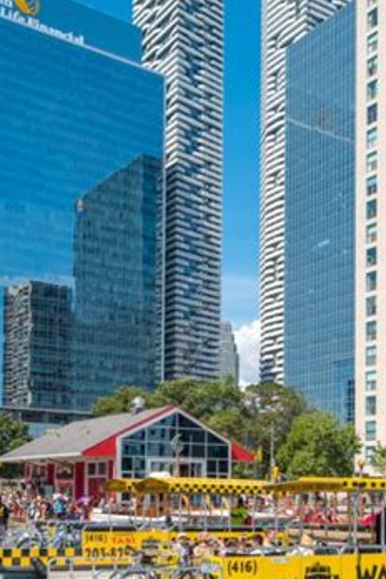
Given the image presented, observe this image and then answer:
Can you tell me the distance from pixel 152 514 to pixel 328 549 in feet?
69.9

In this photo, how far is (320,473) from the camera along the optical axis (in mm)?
73429

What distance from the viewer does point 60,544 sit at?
25281mm

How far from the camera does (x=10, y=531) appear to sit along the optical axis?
2957 cm

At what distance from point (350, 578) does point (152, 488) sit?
8.40 meters

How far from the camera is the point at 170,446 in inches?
2089

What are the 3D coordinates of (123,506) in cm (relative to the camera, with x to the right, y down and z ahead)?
(-391, 1227, 4498)

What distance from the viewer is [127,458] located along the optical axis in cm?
5138

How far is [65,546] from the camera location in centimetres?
2417

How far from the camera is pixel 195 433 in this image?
5482 cm

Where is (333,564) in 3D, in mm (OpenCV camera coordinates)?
(3258, 6384, 18127)

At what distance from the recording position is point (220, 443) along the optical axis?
5622 cm

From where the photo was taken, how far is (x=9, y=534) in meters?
27.9

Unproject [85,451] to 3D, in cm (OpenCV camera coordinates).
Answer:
(-693, 1050, 5193)
